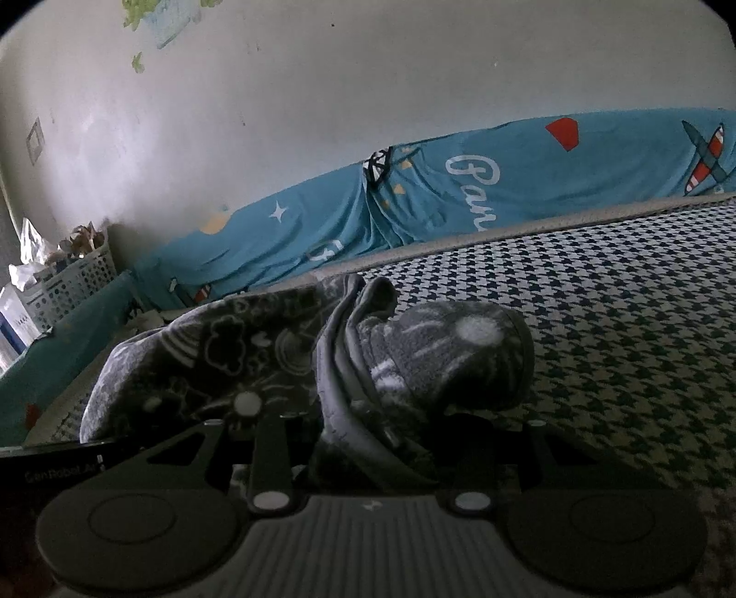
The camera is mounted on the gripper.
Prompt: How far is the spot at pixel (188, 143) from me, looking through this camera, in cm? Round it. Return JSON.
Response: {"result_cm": 66}

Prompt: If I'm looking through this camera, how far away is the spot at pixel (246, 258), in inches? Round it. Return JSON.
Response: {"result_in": 26}

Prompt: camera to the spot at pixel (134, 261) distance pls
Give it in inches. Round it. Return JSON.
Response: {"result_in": 34}

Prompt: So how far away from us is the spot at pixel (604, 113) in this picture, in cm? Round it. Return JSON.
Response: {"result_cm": 41}

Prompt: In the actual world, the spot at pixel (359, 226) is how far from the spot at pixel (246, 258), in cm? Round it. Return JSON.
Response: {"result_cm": 26}

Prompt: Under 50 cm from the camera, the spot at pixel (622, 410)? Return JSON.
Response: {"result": true}

